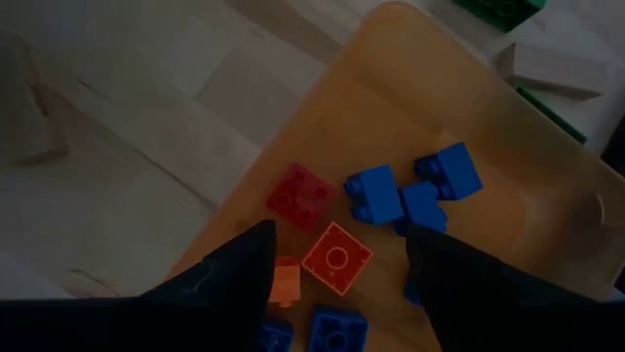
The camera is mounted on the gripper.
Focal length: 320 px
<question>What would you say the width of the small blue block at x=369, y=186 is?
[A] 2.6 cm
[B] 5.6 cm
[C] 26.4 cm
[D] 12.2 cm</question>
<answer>[A]</answer>
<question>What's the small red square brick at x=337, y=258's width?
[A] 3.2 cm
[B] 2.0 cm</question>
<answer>[A]</answer>
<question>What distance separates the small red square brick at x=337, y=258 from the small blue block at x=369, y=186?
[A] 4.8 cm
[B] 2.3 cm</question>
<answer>[A]</answer>
